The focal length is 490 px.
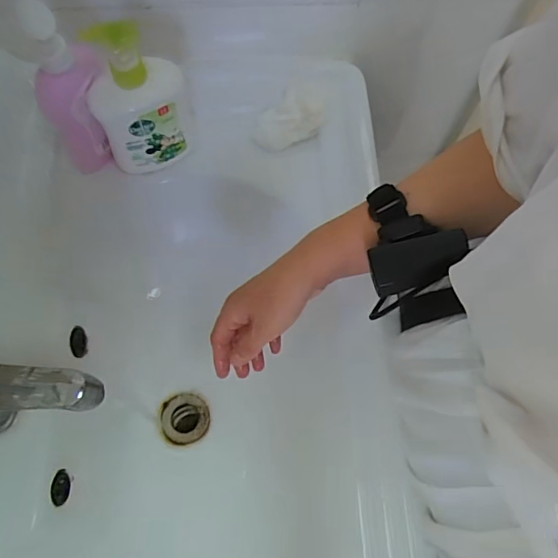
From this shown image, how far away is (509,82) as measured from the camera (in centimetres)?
30.5

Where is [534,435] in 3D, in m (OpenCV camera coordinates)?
(0.114, 0.070, 0.218)

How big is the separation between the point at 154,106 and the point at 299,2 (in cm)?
19.7

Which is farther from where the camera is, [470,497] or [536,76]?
[470,497]

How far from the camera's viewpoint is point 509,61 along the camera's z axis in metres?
0.302

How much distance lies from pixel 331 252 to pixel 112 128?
259 millimetres

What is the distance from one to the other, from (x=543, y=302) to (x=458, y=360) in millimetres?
110

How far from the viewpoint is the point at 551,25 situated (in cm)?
26.7

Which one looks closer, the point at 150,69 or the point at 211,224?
the point at 150,69

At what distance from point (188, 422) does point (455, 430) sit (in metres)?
0.358

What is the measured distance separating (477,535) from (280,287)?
0.720 feet

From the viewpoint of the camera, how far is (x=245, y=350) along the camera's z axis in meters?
0.423

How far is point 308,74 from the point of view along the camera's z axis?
59.8cm

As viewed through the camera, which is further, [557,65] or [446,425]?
[446,425]

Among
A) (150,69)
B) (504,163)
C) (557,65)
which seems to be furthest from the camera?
(150,69)

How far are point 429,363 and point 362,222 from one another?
4.55 inches

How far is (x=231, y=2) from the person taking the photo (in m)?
0.515

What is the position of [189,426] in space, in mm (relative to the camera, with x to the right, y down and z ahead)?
(-108, 179, 592)

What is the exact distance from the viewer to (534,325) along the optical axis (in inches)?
9.08

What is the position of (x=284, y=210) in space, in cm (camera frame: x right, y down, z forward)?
(0.7, -8.1, 58.0)

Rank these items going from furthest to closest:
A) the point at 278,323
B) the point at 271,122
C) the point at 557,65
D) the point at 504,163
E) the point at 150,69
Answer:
the point at 271,122
the point at 150,69
the point at 278,323
the point at 504,163
the point at 557,65

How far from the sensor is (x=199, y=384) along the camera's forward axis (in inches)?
23.91

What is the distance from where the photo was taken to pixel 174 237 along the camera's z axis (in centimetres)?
57.4
